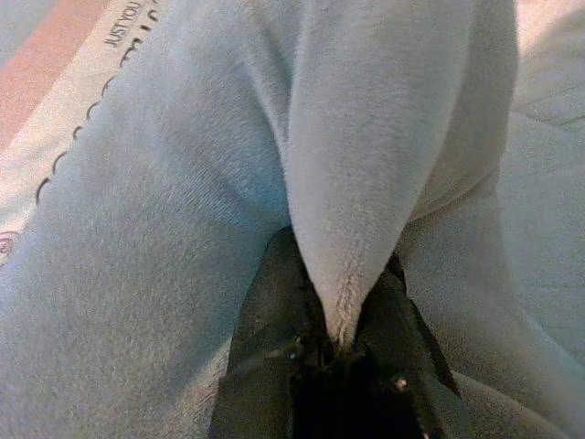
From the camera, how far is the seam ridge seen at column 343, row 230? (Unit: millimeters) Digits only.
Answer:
61
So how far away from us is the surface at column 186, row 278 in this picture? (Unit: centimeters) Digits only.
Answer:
8.2
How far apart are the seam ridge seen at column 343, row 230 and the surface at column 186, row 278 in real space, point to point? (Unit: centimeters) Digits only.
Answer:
4.0
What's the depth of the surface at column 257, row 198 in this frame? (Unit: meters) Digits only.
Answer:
0.086
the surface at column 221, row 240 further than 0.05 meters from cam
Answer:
Yes
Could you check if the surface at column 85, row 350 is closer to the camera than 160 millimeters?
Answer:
Yes
